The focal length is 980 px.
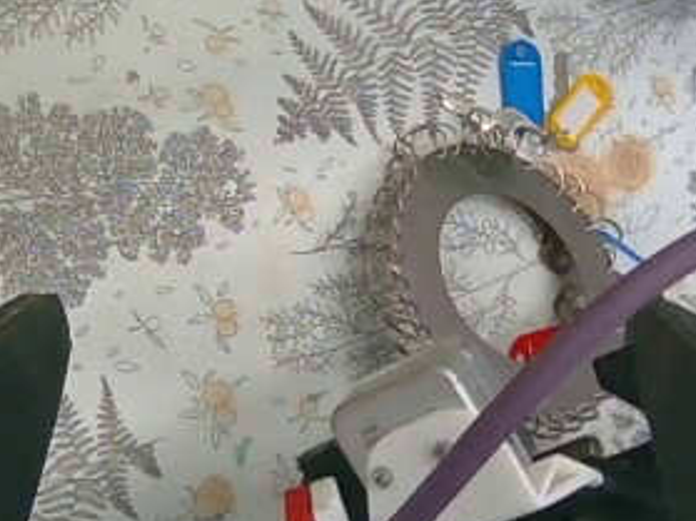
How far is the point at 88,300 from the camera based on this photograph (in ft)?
1.35

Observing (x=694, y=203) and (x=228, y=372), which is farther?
(x=694, y=203)

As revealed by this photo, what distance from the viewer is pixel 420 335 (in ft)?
1.53

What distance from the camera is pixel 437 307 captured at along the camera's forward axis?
1.544 ft

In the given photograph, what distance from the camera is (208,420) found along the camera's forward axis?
42.7 centimetres

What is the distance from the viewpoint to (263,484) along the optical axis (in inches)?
17.14

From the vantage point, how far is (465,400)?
25.0 cm

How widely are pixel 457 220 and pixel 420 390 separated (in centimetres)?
23.8

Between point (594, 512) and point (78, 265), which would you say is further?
point (78, 265)

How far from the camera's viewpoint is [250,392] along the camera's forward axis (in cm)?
43.6

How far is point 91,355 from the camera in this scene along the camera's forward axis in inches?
16.13

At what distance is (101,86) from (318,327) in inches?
5.66

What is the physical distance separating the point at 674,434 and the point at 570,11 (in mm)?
422

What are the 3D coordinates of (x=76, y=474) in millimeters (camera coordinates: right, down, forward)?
(-111, 87, 405)

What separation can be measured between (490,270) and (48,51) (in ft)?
0.76

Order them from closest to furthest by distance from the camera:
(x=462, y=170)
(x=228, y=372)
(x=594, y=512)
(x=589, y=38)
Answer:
(x=594, y=512)
(x=228, y=372)
(x=462, y=170)
(x=589, y=38)

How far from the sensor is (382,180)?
0.47 metres

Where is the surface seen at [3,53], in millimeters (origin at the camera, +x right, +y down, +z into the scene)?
(-143, -86, 403)

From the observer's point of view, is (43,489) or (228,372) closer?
(43,489)

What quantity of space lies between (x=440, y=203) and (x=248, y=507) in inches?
6.60

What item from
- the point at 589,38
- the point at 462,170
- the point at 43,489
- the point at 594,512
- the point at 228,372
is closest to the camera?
the point at 594,512

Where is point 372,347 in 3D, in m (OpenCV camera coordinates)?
(0.012, 0.040, 0.460)

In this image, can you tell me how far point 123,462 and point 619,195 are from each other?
0.29 metres
